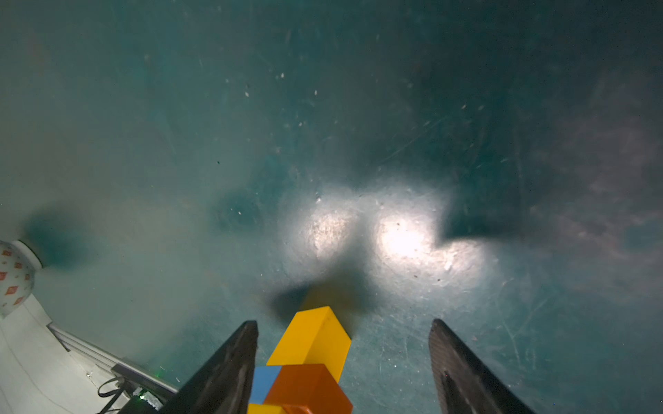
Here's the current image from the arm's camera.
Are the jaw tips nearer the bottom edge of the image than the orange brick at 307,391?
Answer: no
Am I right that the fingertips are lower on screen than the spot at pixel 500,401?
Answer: no
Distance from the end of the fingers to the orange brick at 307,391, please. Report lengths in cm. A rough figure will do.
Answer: roughly 4 cm
